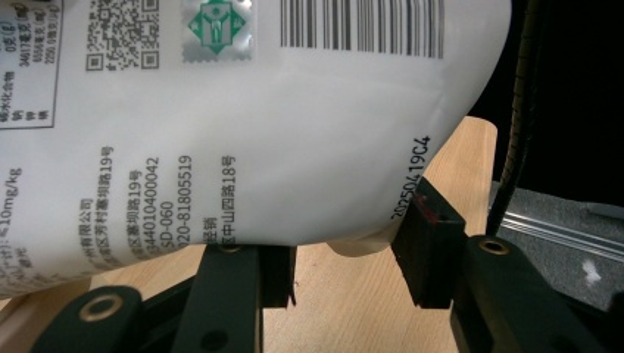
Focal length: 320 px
the spot at pixel (162, 37) range from camera (centimeters) ... 6.2
direct distance the spot at pixel (162, 37)–the spot at pixel (493, 127) (centimeters) ... 37.5
camera depth of the spot at pixel (607, 215) (centimeters) ... 102.3
the spot at pixel (607, 215) → the spot at pixel (343, 69) length (centimeters) ... 135.7
farther one between the spot at pixel (465, 127) and the spot at pixel (308, 325) ... spot at pixel (465, 127)
